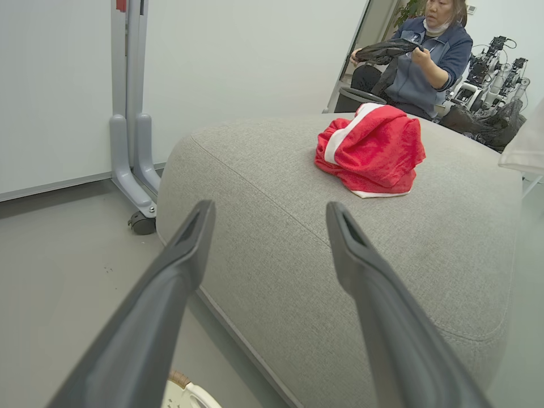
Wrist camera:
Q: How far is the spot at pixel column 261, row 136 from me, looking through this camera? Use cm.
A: 46.7 cm
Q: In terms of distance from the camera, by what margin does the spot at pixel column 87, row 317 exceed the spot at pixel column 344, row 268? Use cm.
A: 40.0 cm
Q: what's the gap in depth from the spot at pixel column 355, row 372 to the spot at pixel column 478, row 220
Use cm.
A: 12.7 cm
